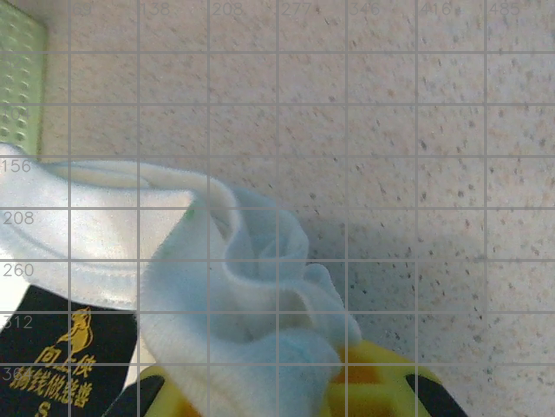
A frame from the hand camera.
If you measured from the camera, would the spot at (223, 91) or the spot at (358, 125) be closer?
The spot at (358, 125)
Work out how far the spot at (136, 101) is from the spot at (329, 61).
19.4 centimeters
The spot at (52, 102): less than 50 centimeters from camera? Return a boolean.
True
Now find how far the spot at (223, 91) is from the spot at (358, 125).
12.0 centimeters
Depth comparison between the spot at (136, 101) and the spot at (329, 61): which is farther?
The spot at (136, 101)
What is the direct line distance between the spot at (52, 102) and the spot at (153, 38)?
16.2 centimeters
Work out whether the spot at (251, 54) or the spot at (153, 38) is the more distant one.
The spot at (153, 38)
